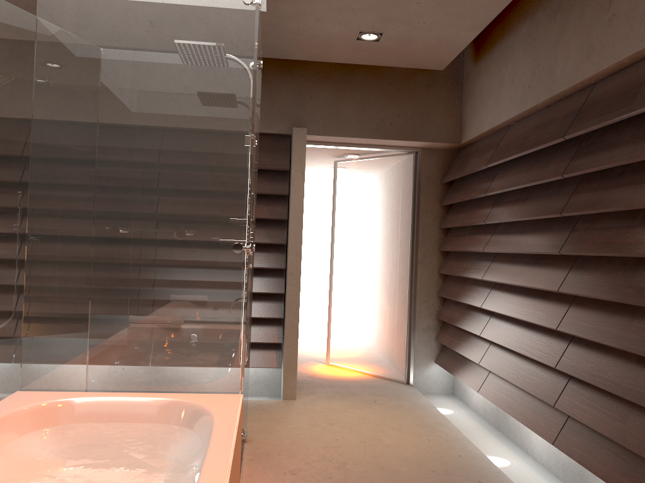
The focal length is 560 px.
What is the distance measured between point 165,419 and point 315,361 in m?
3.39

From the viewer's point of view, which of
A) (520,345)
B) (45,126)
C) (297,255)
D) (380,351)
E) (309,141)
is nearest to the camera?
(45,126)

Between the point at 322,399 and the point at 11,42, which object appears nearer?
the point at 11,42

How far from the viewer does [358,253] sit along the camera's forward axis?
514 cm

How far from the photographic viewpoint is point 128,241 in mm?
2305

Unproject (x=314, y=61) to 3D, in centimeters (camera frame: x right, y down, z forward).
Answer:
(-6, -141, 437)

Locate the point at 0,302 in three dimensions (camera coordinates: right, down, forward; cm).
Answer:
(-149, 28, 260)

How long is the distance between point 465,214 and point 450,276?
0.65m

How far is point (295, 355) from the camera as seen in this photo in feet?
13.4

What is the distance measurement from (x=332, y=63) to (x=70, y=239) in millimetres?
2751

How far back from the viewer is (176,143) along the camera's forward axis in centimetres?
233

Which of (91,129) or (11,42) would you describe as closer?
(91,129)

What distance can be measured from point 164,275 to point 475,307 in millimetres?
2493

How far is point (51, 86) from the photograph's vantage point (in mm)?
2280

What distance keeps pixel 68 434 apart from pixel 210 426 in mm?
525

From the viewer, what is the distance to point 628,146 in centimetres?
230

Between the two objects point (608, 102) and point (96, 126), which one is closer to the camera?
point (96, 126)

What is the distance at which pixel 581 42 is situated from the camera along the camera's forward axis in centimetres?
278

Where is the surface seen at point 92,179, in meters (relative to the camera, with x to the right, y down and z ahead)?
(-0.94, -0.25, 2.29)

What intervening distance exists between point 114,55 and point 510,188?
229 cm

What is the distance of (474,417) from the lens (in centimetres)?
406

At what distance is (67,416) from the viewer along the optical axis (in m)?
2.13

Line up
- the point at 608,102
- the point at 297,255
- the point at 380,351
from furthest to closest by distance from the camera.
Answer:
the point at 380,351
the point at 297,255
the point at 608,102
